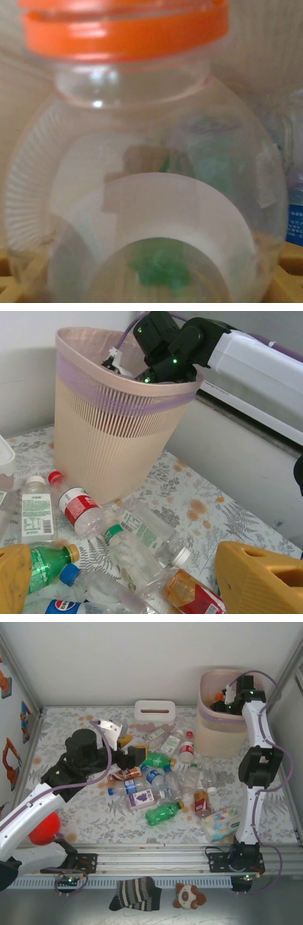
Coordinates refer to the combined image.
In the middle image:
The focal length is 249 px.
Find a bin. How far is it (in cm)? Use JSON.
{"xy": [107, 431], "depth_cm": 42.2}
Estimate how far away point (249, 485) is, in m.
0.80
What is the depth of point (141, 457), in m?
0.50
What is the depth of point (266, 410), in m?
0.67
